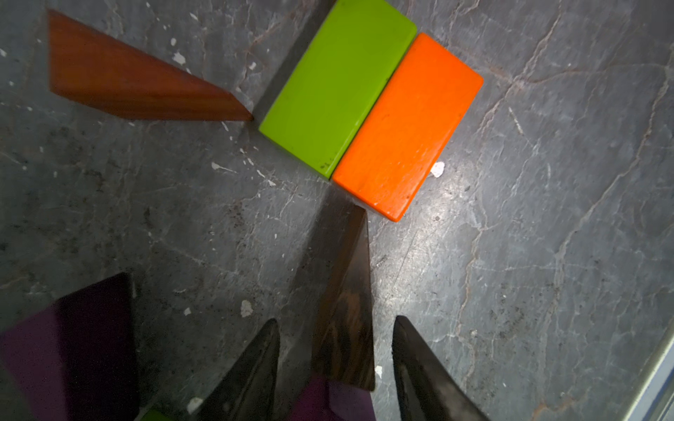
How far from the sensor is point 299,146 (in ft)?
0.265

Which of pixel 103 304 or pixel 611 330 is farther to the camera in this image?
pixel 611 330

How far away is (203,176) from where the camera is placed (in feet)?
0.353

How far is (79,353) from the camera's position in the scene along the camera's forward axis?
0.086 m

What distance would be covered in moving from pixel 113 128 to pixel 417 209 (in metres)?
0.143

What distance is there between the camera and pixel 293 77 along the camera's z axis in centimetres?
7.9

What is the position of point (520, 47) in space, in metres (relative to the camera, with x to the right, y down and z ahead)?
(0.090, -0.070, 0.114)

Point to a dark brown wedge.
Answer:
(344, 292)

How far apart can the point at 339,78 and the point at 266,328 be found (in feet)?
0.286

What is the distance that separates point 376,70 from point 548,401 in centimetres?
17.4

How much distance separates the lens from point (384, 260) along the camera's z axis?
0.372 ft

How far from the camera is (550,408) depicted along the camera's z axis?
4.80 inches

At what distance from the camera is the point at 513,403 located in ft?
0.395

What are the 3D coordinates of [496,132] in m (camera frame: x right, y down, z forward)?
(0.079, -0.031, 0.115)

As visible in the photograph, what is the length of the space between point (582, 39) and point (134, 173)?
22.2 centimetres

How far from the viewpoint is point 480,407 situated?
119 millimetres
